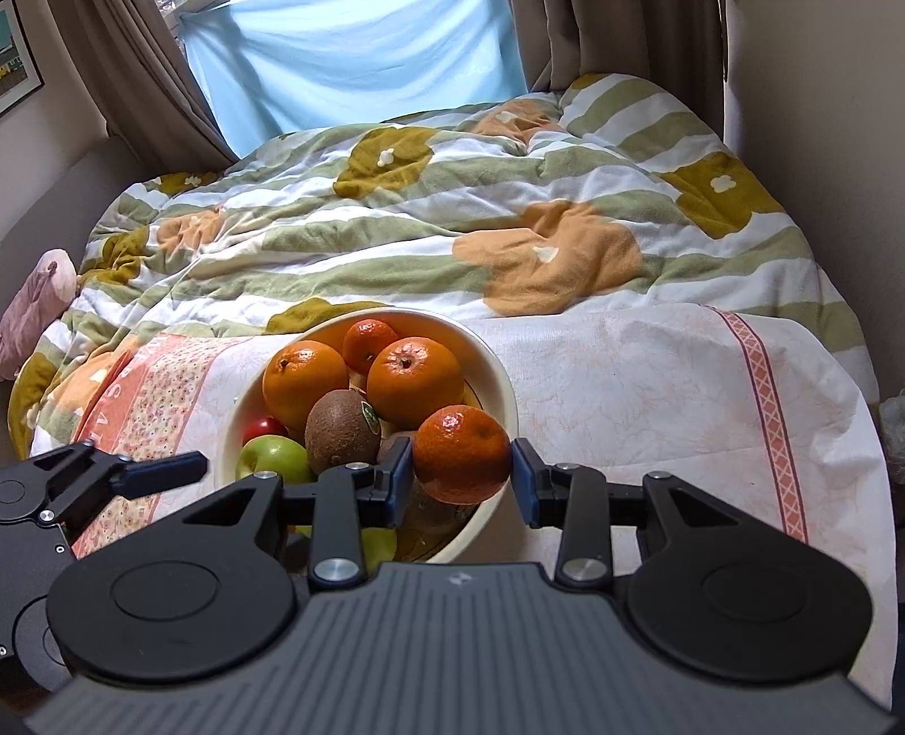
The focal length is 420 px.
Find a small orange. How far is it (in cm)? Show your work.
Pixel: (460, 453)
Edge pixels: (462, 405), (462, 504)
Size in the image = 504 - 405 = 99 px
Real size ≈ 3.3 cm
Depth = focal length * real size / size in the image = 420 * 3.3 / 99 = 14.0 cm
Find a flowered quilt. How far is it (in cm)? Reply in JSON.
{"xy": [592, 197], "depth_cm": 66.0}
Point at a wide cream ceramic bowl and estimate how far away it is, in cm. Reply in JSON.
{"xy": [482, 368], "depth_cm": 25.9}
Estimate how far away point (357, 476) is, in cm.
10.1
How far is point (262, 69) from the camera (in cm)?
118.0
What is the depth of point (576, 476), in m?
0.096
